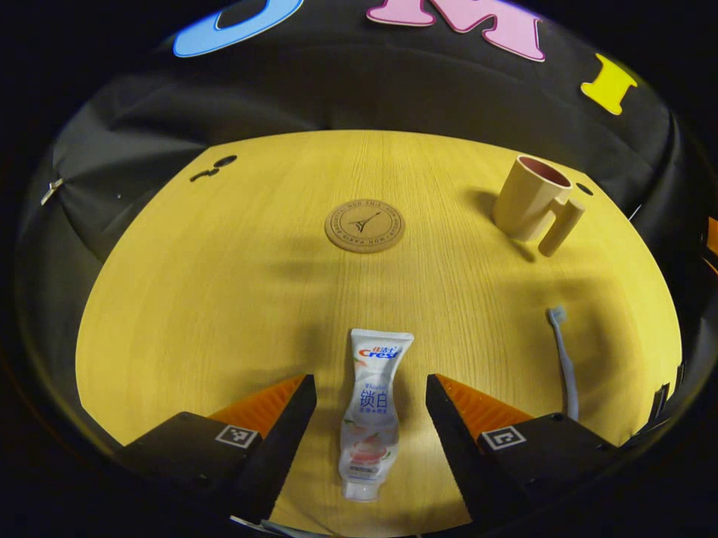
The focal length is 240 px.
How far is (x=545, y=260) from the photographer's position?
235 millimetres

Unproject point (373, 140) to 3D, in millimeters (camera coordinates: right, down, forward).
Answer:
(27, -310, 439)

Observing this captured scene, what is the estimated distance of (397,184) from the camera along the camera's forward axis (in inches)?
12.85

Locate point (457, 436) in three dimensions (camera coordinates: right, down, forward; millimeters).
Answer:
(43, 87, 77)

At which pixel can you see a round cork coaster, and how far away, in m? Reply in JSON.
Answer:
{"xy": [364, 225], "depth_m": 0.267}

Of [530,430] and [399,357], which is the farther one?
[399,357]

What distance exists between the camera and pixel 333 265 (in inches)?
9.06

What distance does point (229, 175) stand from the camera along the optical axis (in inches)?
13.98

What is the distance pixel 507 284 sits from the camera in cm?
21.2

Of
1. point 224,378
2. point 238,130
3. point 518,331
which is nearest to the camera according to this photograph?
point 224,378

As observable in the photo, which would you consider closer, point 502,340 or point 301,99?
point 502,340

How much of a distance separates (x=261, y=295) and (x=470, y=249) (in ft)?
0.734

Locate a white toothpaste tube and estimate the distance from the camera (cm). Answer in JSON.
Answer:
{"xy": [369, 412], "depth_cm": 12.9}

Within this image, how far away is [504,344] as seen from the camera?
0.170 meters

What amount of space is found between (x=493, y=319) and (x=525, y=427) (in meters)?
0.142

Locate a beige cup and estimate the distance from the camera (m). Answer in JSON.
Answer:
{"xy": [532, 198], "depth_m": 0.201}

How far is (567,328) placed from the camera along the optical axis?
17.2 centimetres

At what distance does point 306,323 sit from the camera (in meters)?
0.191

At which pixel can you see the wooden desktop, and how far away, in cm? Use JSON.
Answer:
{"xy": [209, 299], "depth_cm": 20.2}

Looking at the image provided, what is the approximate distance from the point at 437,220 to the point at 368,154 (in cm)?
21.9

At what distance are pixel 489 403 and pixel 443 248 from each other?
189mm

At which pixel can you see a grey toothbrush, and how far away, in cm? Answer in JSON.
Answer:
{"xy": [563, 357], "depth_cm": 15.0}
